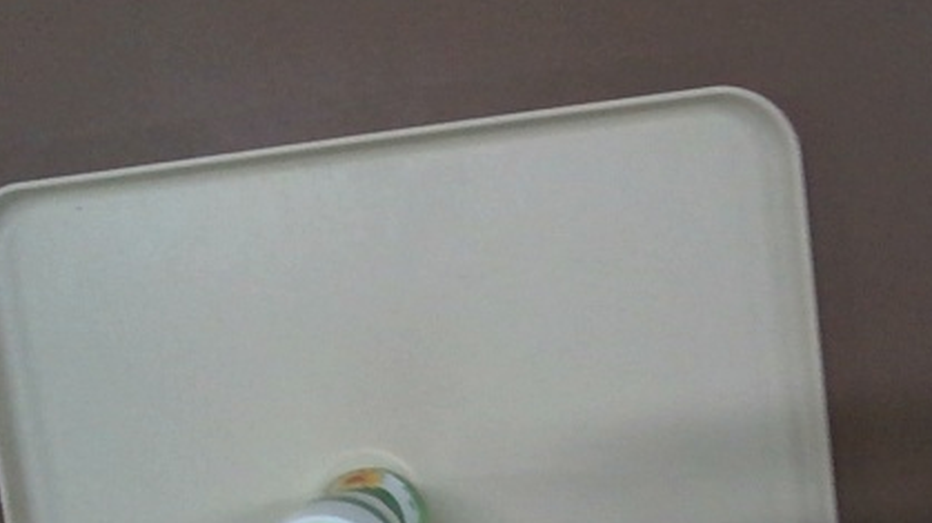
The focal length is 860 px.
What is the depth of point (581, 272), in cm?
38.7
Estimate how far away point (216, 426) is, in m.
0.40
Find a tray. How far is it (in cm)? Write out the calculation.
Pixel: (548, 314)
Opposite edges: (1, 483), (819, 371)
Span in pixels = √((819 − 1)² + (483 − 371)²) = 826 px
Physical span ≈ 38.0 cm
Depth = focal length × physical span ÷ span in pixels = 860 × 38.0 ÷ 826 = 39.6 cm
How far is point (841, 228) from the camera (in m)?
0.38
